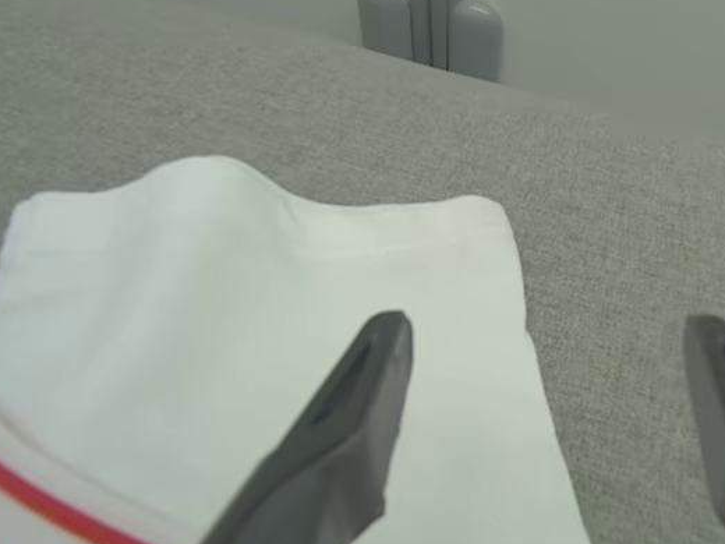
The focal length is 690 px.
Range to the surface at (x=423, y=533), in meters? ~0.134 meters
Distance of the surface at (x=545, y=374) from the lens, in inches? ~6.2 inches
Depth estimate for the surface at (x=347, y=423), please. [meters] ~0.086 meters
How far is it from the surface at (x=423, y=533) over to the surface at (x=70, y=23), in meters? ~0.235 meters
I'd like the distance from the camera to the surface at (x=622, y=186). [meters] ~0.208 meters
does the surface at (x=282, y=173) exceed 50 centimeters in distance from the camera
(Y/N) N
